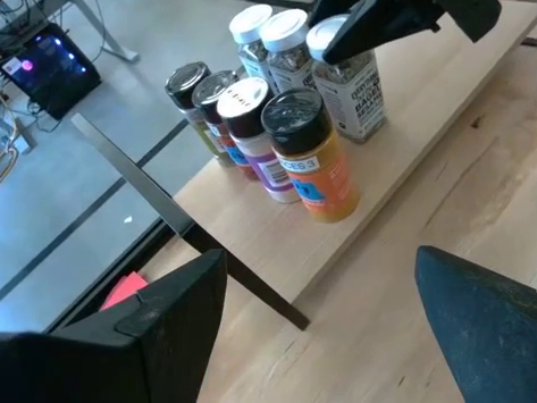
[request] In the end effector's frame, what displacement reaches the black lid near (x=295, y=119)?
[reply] Left by 3 mm, up by 24 mm, forward by 143 mm
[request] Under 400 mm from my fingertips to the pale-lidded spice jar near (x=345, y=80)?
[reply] Yes
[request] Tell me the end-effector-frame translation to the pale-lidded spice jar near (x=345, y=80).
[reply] Right by 37 mm, up by 47 mm, forward by 206 mm
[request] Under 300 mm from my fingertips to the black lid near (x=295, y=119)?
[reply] Yes
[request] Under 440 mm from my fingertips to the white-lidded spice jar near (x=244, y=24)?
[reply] Yes
